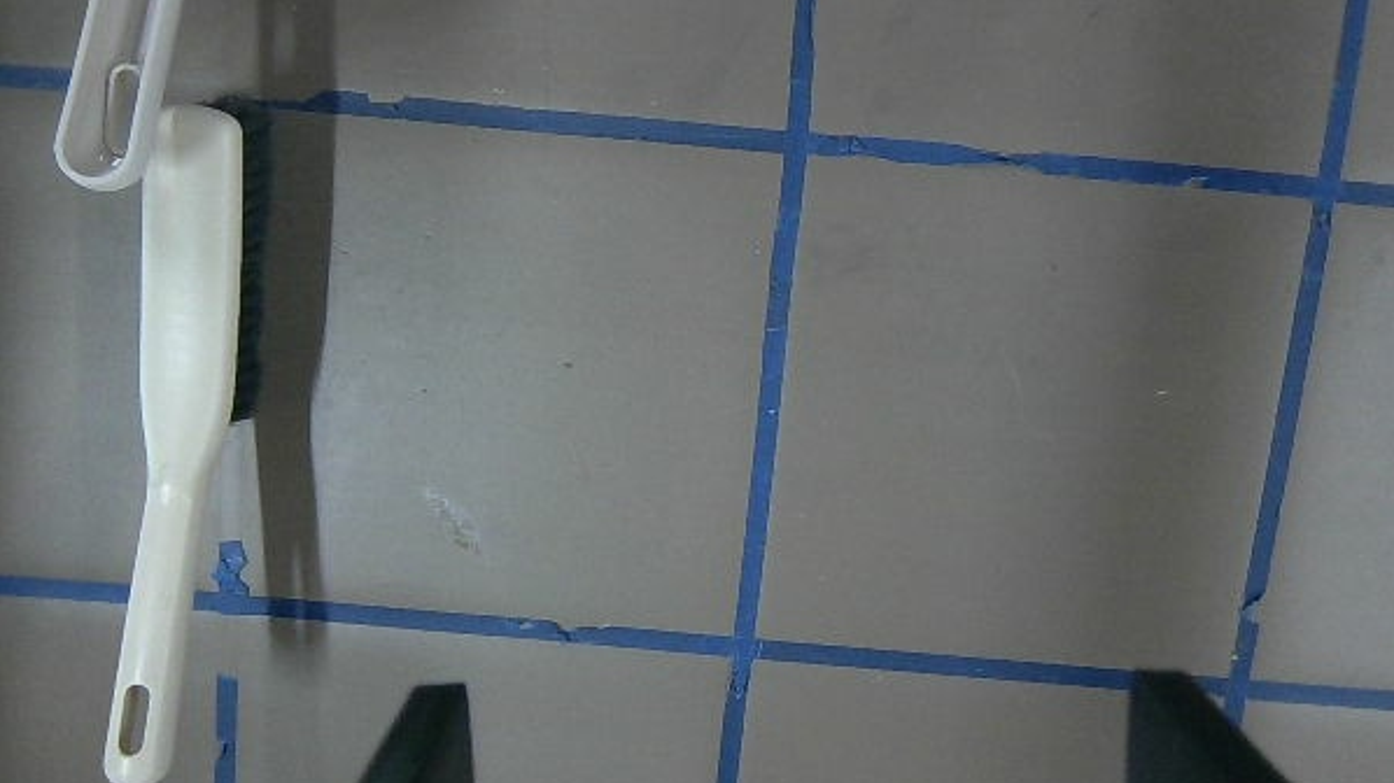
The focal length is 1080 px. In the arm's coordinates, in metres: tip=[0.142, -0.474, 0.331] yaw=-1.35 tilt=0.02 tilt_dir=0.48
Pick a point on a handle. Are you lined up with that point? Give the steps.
Handle: pixel (103, 147)
Going straight down, the gripper lands at: (744, 372)
Error right in the picture ≈ -0.237 m
Error up in the picture ≈ 0.102 m
Picture right, in the arm's axes = (cos(yaw), sin(yaw)) = (cos(-1.35), sin(-1.35)) = (0.219, -0.976)
Picture up, in the arm's axes = (-sin(yaw), cos(yaw)) = (0.976, 0.219)
Move = error right × picture right + error up × picture up = -0.237 × (0.219, -0.976) + 0.102 × (0.976, 0.219) = (0.048, 0.254) m
New position = tip + move = (0.142, -0.474) + (0.048, 0.254) = (0.190, -0.220) m
Length of the move = √(0.048² + 0.254²) = 0.258 m
Lined up (within 0.02 m)? 0.258 ≥ 0.02, so no
